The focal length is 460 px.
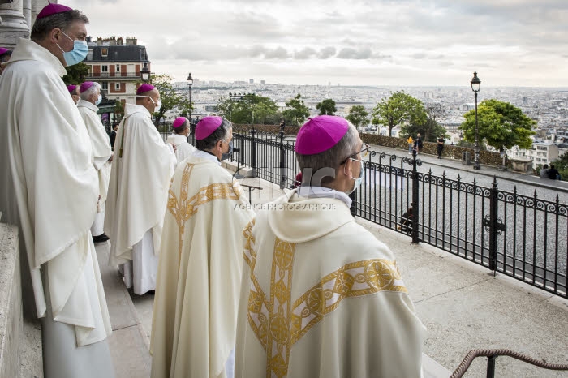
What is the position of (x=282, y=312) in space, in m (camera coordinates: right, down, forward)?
(-0.01, 0.53, 1.95)

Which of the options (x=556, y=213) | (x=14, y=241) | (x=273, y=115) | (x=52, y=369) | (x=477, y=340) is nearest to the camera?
(x=14, y=241)

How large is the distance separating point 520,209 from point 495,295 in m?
10.6

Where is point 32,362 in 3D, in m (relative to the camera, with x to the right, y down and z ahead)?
(-1.16, 0.80, 2.13)

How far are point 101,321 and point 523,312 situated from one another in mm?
4994

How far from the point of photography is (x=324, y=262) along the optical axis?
69.2 inches

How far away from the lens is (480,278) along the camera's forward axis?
6.64m

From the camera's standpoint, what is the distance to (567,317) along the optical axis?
5.50 metres

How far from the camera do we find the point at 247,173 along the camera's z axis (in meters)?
14.6

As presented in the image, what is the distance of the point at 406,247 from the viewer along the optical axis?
8047 mm

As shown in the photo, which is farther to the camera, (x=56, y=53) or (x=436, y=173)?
(x=436, y=173)

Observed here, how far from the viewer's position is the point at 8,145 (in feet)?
7.65

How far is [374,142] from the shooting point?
45469mm

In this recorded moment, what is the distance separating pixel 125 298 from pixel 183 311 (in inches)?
74.4

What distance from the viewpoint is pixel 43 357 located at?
244 cm

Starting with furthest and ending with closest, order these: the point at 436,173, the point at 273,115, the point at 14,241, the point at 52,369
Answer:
the point at 273,115
the point at 436,173
the point at 52,369
the point at 14,241

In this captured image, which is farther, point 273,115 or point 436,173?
point 273,115

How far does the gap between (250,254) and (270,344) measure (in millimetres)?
421

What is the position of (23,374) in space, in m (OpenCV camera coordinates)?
(-1.12, 0.80, 1.98)

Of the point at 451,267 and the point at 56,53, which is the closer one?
the point at 56,53

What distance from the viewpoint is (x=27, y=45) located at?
8.43ft

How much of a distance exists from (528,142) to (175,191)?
65.9 m

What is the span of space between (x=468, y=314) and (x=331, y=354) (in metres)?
4.33
